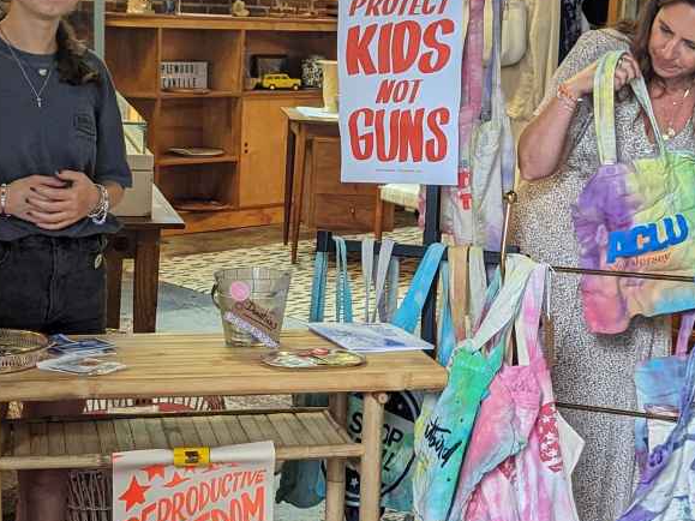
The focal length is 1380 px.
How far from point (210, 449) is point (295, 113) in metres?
4.92

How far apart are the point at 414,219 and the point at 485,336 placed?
627cm

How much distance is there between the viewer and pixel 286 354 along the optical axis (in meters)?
2.32

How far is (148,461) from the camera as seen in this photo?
220 cm

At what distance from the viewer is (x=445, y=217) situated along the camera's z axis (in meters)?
2.55

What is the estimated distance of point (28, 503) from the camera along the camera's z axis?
2.43m

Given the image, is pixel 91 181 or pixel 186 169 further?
pixel 186 169

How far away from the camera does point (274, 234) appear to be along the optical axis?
306 inches

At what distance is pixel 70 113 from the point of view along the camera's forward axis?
2.48 m

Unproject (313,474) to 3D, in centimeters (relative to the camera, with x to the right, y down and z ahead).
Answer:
(-7, 42, 270)

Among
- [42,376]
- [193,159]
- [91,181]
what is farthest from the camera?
[193,159]

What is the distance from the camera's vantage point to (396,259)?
2.56m

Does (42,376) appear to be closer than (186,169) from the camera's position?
Yes

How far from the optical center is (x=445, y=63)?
2.39m

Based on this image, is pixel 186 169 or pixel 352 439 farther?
pixel 186 169

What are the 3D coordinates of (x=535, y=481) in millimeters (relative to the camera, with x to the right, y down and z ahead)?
(312, 367, 2297)

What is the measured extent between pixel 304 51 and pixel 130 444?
6.30m

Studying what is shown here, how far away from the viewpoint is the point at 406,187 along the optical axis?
21.8 feet

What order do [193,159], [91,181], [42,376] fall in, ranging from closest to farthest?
[42,376] → [91,181] → [193,159]

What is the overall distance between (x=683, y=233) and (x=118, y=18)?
16.8 ft

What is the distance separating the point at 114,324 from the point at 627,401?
6.15 feet

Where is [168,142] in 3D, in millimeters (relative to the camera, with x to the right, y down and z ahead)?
(-1015, -671, 7778)

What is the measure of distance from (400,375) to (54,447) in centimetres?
58
